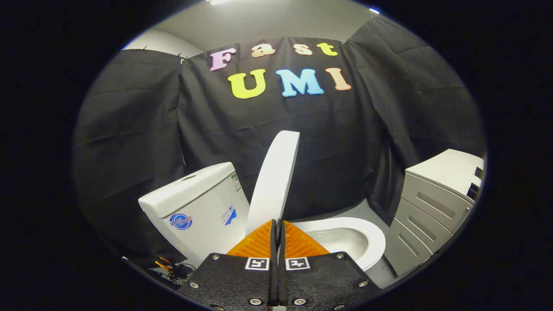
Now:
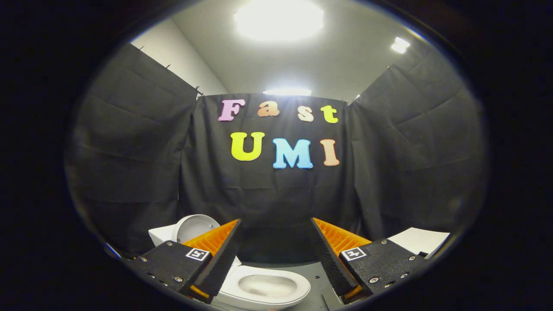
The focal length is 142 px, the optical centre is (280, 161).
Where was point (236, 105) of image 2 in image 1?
[227, 54]
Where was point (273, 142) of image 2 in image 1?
[276, 74]
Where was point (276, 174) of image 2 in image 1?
[287, 102]
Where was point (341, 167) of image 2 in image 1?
[354, 91]
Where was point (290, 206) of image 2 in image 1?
[313, 137]
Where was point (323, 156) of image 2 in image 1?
[333, 82]
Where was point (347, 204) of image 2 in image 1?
[370, 130]
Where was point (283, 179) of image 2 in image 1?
[296, 106]
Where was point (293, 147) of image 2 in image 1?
[299, 76]
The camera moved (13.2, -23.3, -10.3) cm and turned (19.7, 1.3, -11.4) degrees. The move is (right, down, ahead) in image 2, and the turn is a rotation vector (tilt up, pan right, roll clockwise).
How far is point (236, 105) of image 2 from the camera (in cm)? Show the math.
In image 1: (227, 54)
Lens distortion: too large to triangulate
Depth by eye ≈ 140.2 cm
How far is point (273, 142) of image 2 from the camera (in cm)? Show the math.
In image 1: (276, 74)
Lens distortion: too large to triangulate
Depth by eye ≈ 127.6 cm
